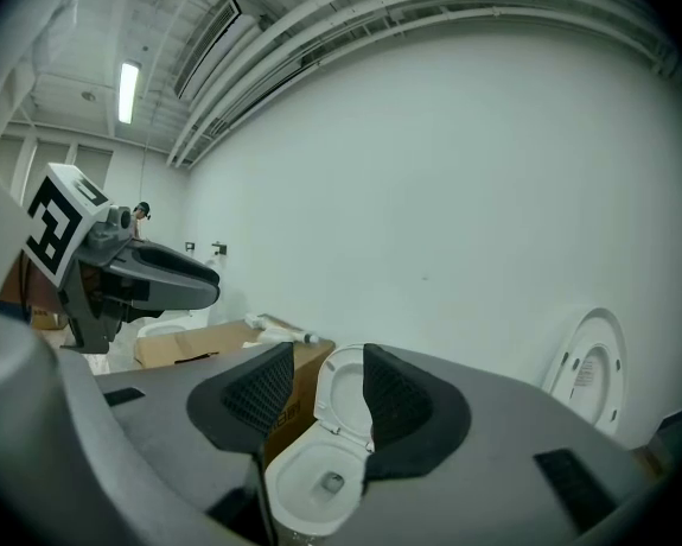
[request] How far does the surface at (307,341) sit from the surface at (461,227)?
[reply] About 888 mm.
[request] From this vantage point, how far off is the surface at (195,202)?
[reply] The camera is 2123 mm from the surface at (195,202).
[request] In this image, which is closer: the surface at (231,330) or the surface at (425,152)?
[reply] The surface at (425,152) is the nearer one.
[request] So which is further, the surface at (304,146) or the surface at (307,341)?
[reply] I think the surface at (304,146).
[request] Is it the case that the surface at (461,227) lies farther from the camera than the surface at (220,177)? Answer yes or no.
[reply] No
